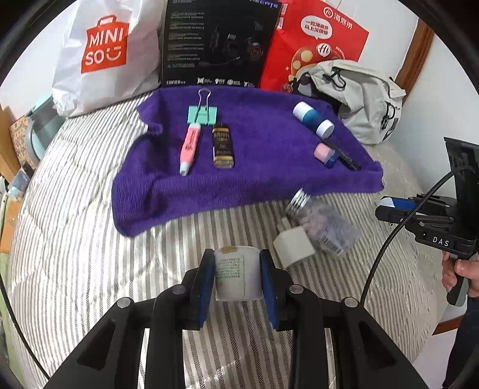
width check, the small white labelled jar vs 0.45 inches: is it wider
Yes
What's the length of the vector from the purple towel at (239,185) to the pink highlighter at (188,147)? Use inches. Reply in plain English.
That's roughly 3.3 inches.
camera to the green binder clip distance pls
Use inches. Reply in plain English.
9.3 inches, roughly.
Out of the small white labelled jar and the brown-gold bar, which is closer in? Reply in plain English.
The small white labelled jar is closer.
